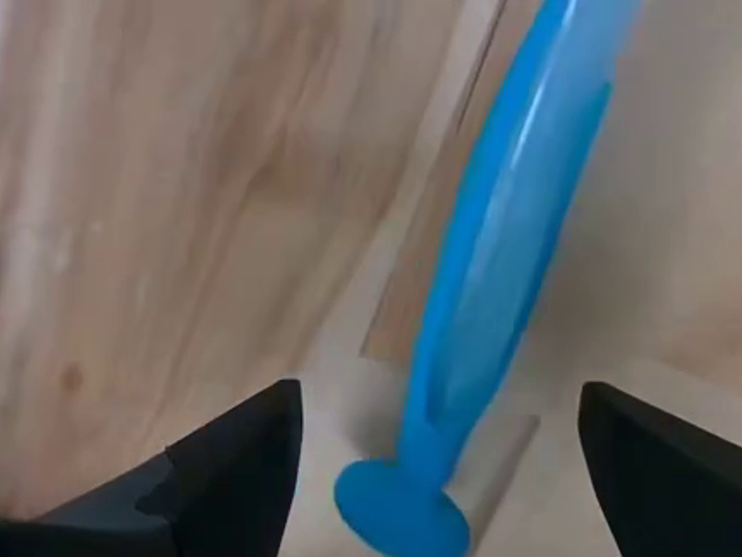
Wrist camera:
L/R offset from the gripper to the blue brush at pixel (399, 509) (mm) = left by 10
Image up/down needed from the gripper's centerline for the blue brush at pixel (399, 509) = down
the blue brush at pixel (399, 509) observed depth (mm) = 109
